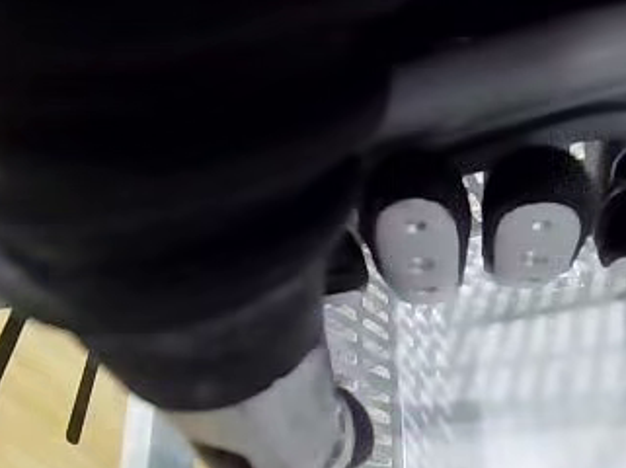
So is pixel (424,396) further from the camera than 90 centimetres, would you say?
No.
Report the point-to-point distance between pixel (443,96) and pixel (215,394).
5.1 centimetres.
From where this photo was taken, how far away is pixel (215,394)?
8.2 centimetres.
Could you check if pixel (603,344) is closer to the camera than 19 centimetres?
No.
how far pixel (603,344) from pixel (500,69)
32.1 centimetres.
Need depth of pixel (238,190) from the camera.
6.4 centimetres.
